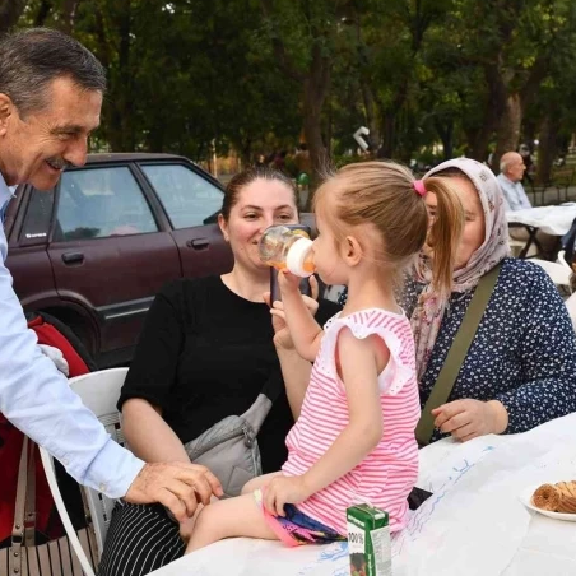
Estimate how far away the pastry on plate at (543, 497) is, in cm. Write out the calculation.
Edge pixels: (531, 497), (560, 497)
Actual size ≈ 6.5 cm
Apparent size = 560 − 531 = 29 px
Focal length ≈ 880 px
Distance from the camera = focal length × actual size ÷ apparent size = 880 × 6.5 ÷ 29 = 197.2 cm
